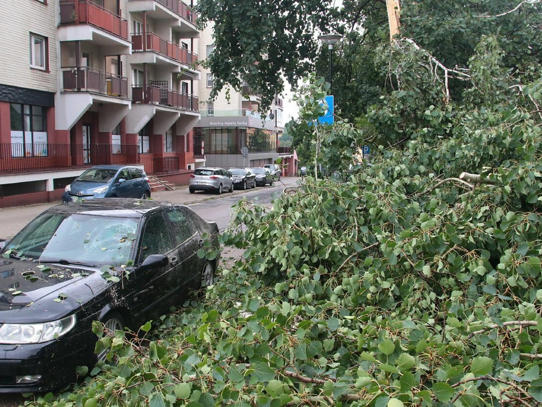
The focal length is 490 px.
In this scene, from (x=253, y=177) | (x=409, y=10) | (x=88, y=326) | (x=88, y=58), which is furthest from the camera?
(x=253, y=177)

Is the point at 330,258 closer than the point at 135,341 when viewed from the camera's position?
No

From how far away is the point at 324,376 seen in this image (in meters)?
2.67

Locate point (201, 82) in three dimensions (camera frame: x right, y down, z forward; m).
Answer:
(-7.85, -13.69, 54.81)

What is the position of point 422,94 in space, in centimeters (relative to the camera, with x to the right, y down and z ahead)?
(247, -178, 797)

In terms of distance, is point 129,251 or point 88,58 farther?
point 88,58

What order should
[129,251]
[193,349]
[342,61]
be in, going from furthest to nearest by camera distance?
[342,61], [129,251], [193,349]

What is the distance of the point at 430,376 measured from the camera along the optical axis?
2339 millimetres

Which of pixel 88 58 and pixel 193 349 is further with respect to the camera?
pixel 88 58

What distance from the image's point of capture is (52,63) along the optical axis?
21726 mm

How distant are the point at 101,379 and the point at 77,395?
7.4 inches

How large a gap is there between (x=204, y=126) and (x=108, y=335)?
4973 cm

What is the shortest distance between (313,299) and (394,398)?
6.78ft

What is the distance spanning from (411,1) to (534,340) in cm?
1027

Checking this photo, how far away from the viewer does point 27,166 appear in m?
19.5

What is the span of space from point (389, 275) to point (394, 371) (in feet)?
6.32

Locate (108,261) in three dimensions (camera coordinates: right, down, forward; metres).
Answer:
(-1.72, 0.62, 5.12)

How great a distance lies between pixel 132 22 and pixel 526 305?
30.2 meters

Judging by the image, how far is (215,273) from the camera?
7.79 m

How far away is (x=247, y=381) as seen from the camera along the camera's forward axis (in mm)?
2405

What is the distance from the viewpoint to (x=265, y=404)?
7.35 ft

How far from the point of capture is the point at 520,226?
399 cm

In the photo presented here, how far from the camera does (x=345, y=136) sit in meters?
6.32
